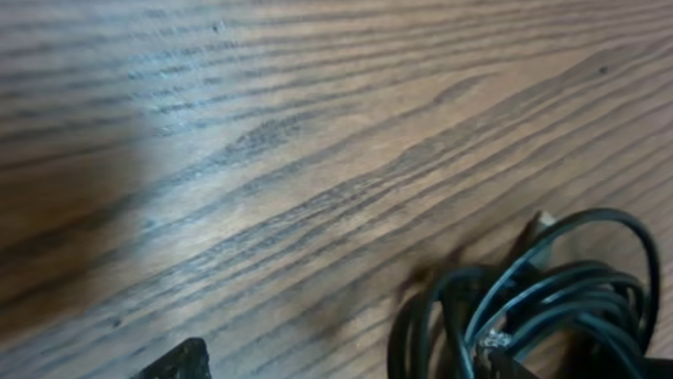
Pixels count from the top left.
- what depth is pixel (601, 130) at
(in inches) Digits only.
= 7.9
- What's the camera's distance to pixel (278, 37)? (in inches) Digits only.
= 5.0
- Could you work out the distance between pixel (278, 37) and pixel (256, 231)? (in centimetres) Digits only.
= 5.5
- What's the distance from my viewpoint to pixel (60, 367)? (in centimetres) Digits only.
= 10.6
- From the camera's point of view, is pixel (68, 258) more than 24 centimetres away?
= no
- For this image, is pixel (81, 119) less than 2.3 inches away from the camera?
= no
